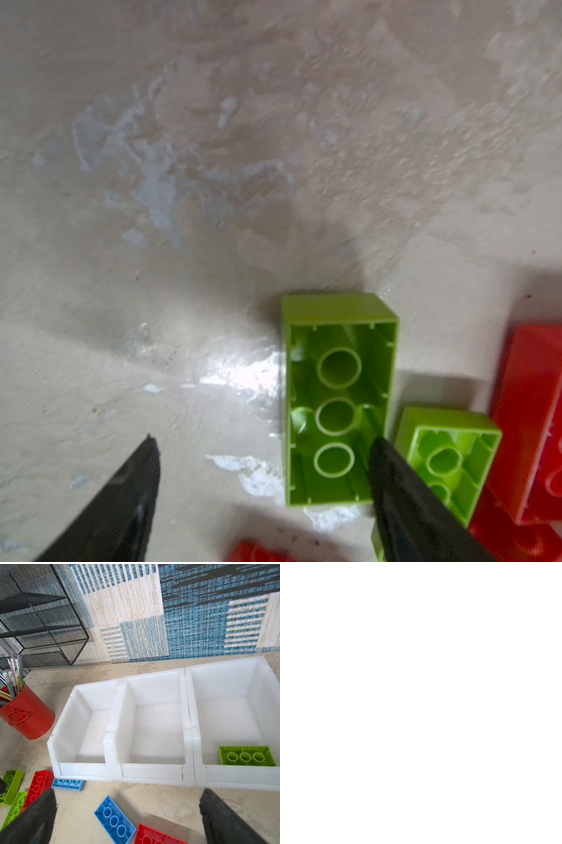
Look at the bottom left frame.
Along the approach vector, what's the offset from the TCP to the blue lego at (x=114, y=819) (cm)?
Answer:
8.6 centimeters.
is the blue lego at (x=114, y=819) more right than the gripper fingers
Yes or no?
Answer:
No.
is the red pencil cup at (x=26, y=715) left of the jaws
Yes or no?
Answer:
Yes.
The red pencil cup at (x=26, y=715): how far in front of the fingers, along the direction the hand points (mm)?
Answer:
276 millimeters.
